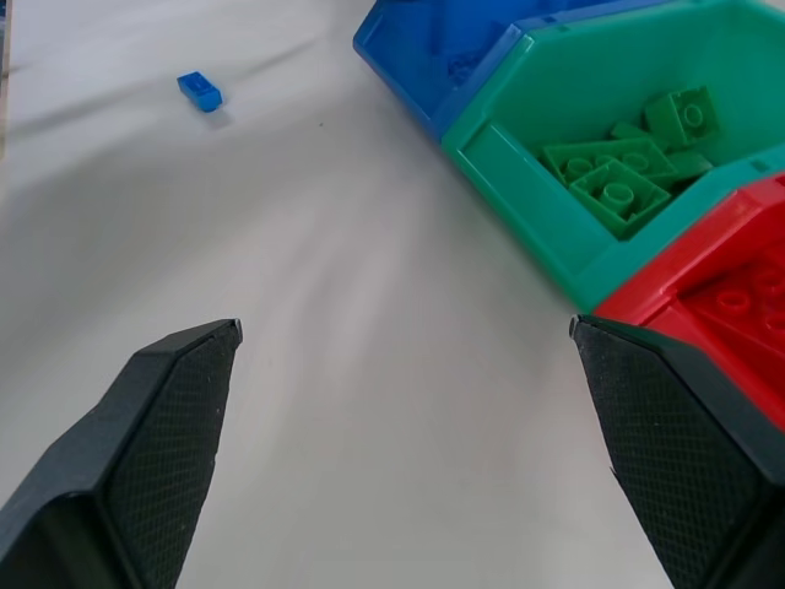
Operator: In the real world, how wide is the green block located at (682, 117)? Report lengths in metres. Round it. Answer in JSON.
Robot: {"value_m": 0.04}
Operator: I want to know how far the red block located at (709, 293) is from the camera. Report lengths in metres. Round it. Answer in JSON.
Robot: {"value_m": 0.17}
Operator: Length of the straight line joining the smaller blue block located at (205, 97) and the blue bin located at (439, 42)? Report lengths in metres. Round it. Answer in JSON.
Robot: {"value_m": 0.15}
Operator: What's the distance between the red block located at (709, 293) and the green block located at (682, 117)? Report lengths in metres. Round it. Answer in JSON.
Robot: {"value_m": 0.15}
